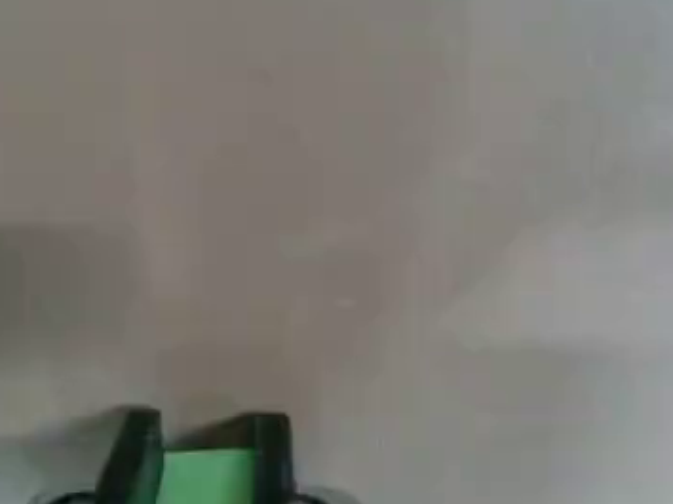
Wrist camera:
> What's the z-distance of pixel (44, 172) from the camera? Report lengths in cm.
12.8 cm
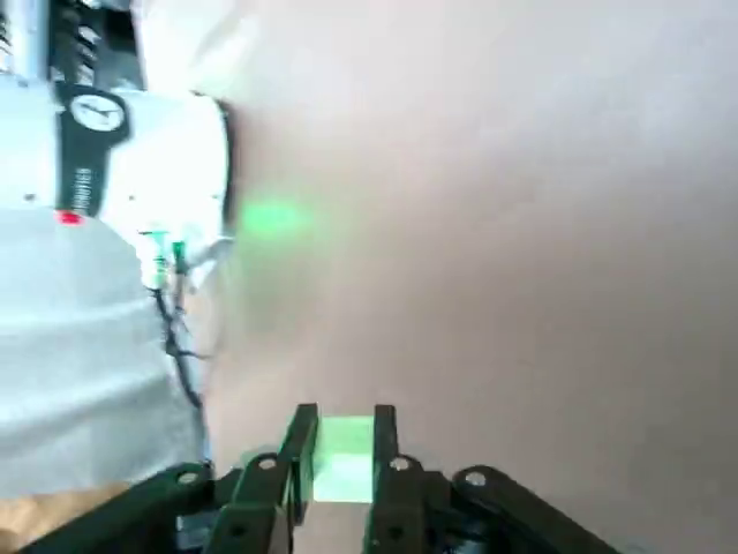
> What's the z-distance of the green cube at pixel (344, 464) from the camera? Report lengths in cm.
13.4 cm
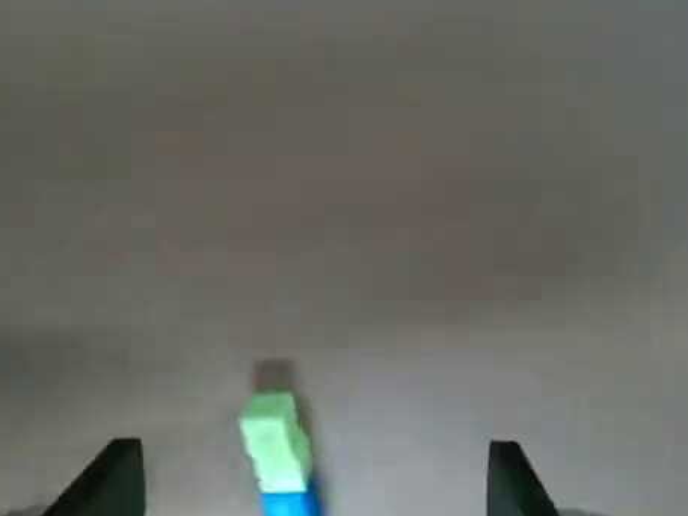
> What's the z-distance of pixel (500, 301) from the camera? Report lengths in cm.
24.4 cm
